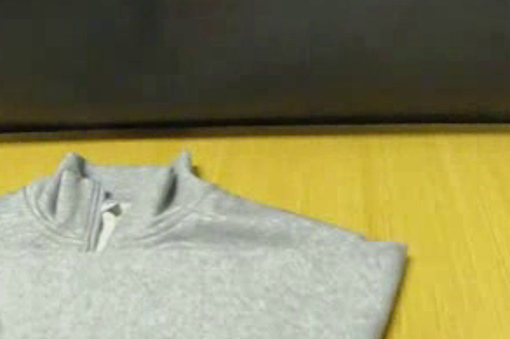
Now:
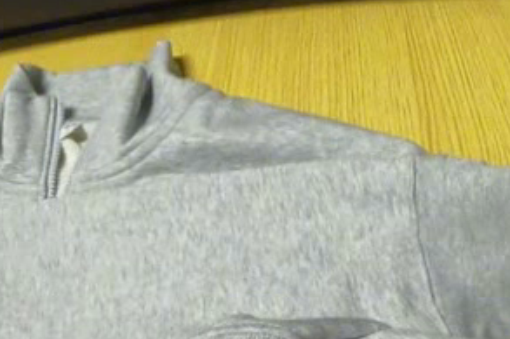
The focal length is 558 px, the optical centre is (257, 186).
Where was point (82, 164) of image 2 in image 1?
[120, 229]
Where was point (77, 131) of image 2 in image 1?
[115, 207]
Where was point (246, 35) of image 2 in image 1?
[243, 153]
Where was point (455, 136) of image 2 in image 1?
[388, 229]
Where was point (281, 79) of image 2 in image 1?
[266, 185]
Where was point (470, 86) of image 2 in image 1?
[402, 197]
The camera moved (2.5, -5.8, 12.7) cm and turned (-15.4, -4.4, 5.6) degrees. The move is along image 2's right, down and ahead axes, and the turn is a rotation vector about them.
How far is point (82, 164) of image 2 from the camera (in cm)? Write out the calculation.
In image 1: (120, 229)
Lens distortion: too large to triangulate
Depth ≈ 32.4 cm
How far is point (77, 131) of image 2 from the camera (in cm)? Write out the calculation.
In image 1: (115, 207)
Lens distortion: too large to triangulate
Depth ≈ 35.1 cm
